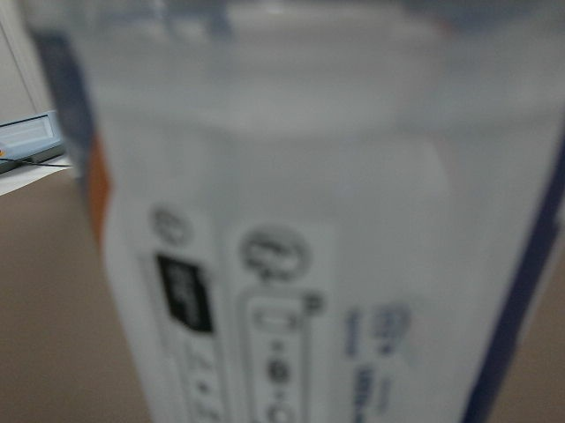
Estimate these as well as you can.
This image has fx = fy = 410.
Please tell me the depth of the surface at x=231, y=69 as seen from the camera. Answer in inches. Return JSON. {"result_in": 5.0}
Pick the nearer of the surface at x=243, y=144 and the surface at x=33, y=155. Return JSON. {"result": "surface at x=243, y=144"}
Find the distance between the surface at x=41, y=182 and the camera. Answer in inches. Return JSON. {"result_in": 18.9}
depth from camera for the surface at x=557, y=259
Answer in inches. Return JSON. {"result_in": 12.2}
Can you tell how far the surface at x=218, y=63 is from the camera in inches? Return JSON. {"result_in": 5.0}
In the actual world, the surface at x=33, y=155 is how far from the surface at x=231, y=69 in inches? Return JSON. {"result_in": 31.1}
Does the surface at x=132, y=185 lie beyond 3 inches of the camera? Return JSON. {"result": true}
